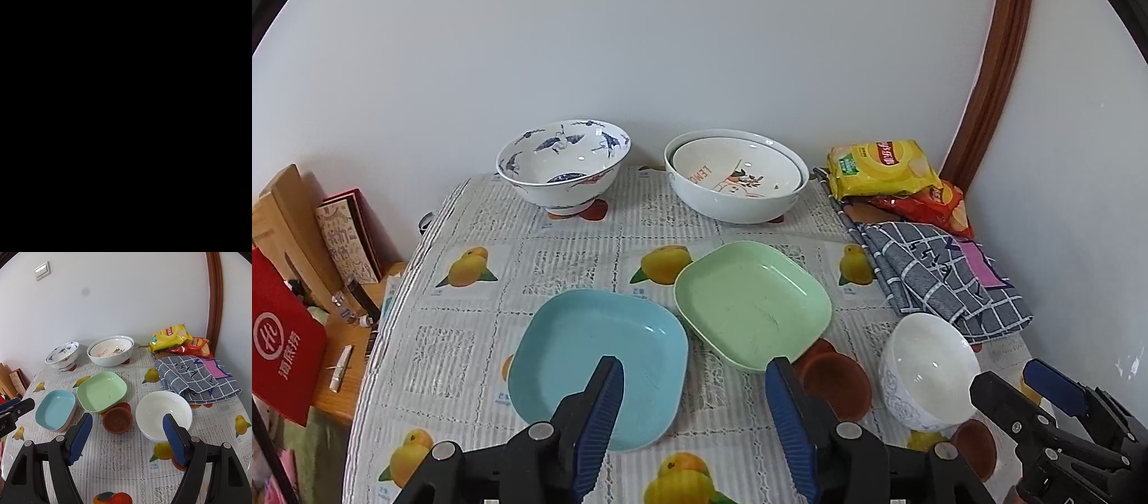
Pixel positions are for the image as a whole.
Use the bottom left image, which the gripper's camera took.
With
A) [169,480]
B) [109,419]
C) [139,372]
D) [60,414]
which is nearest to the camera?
[169,480]

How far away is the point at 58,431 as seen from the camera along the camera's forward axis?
269 mm

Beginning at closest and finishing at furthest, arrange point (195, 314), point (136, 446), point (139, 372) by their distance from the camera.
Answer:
point (136, 446) → point (139, 372) → point (195, 314)

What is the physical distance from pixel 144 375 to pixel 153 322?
0.286 metres

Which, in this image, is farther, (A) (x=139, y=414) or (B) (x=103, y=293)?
(B) (x=103, y=293)

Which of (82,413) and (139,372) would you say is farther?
(139,372)

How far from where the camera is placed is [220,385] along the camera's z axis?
28.6 centimetres

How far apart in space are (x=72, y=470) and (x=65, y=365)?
0.400 m

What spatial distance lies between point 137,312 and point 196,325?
31.8 cm

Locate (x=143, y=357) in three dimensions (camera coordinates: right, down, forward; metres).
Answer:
(0.075, -0.088, 0.494)

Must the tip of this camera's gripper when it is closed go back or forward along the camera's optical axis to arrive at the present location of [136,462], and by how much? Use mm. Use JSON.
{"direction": "forward", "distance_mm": 81}

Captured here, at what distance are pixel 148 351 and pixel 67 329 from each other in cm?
41.9

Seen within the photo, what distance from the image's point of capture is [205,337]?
0.542m

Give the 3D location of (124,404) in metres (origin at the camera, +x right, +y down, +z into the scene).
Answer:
(-0.004, 0.074, 0.329)

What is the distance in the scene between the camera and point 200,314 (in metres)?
0.465

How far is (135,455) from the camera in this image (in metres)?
0.222

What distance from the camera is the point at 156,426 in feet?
0.830

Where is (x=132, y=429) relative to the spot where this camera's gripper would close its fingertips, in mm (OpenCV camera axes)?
(11, 82, 144)

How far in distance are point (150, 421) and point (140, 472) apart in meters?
0.120

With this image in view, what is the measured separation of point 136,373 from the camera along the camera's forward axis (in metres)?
0.413

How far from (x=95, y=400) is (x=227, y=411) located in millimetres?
404

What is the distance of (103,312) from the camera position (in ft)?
1.586

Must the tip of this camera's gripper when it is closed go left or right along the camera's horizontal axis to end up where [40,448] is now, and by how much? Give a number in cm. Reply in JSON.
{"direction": "left", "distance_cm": 6.5}

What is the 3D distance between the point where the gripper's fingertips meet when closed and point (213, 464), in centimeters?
9.9

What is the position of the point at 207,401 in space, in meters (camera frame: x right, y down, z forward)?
(0.230, 0.063, 0.278)

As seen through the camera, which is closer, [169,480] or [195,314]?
[169,480]

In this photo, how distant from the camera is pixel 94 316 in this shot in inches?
19.47
